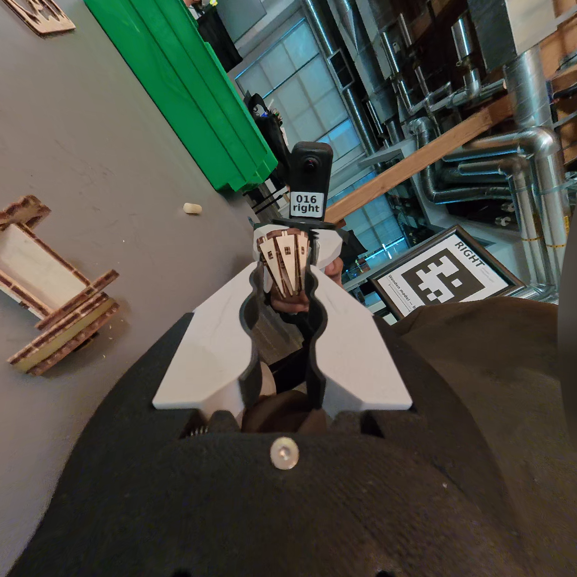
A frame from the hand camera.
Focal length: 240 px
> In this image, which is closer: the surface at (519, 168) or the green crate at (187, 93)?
The green crate at (187, 93).
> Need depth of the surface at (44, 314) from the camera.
Around 3.3 in.
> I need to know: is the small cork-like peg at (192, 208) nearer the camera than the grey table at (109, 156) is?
No.
